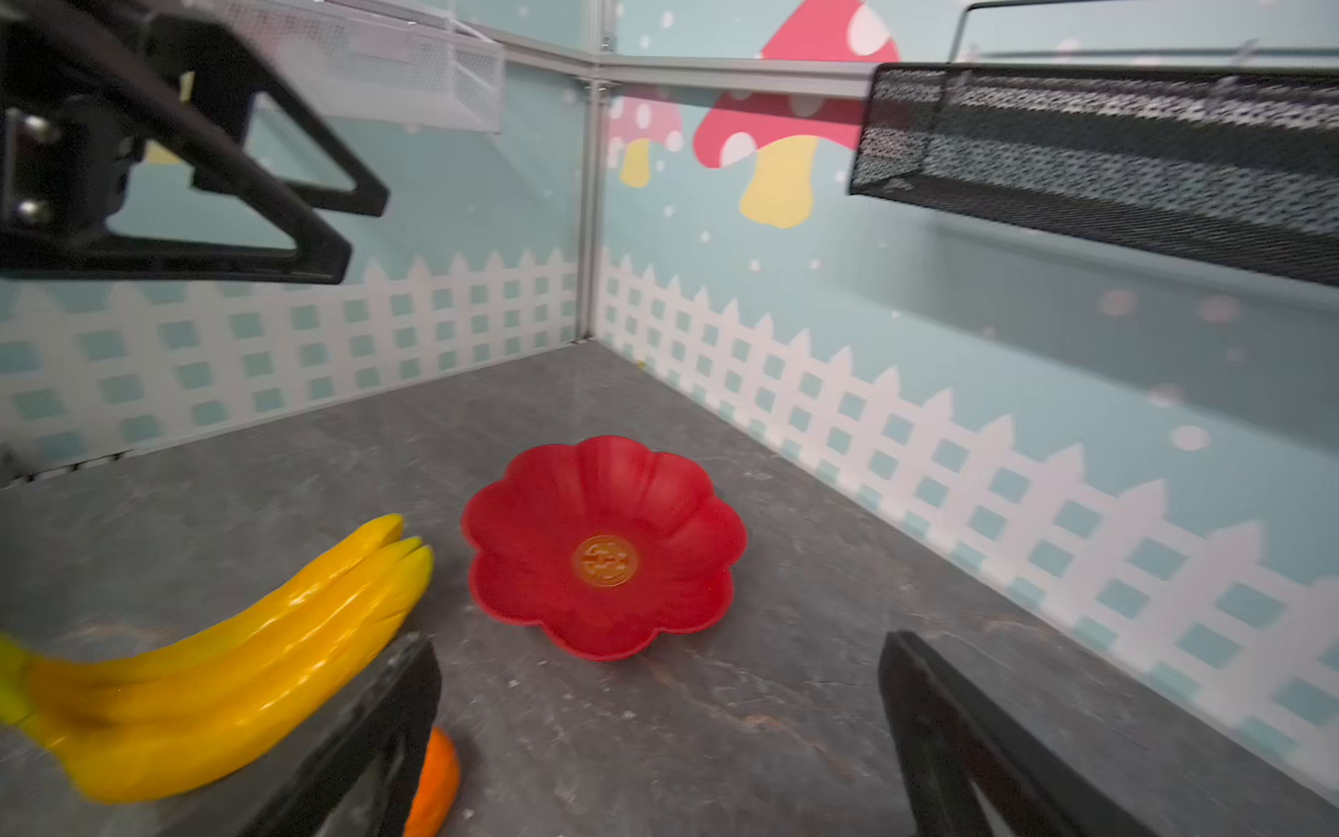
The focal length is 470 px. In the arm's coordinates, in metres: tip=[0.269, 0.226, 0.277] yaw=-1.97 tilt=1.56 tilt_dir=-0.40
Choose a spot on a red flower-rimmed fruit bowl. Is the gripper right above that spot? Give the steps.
Red flower-rimmed fruit bowl: pixel (653, 493)
Spot straight below the gripper: below the image
Offset right in the image: about 0.030 m
Offset up in the image: about 0.353 m
Image right, in the arm's axes = (cos(yaw), sin(yaw)) = (cos(-1.97), sin(-1.97)) = (-0.389, -0.921)
Image up, in the arm's axes = (-sin(yaw), cos(yaw)) = (0.921, -0.389)
Move = offset right * image right + offset up * image up = 0.030 * (-0.389, -0.921) + 0.353 * (0.921, -0.389) = (0.313, -0.165) m
New position = tip + move = (0.269, 0.226) + (0.313, -0.165) = (0.582, 0.061) m
Length of the move = sqrt(0.313^2 + (-0.165)^2) = 0.354 m
Lined up (within 0.02 m)? 0.354 >= 0.02, so no
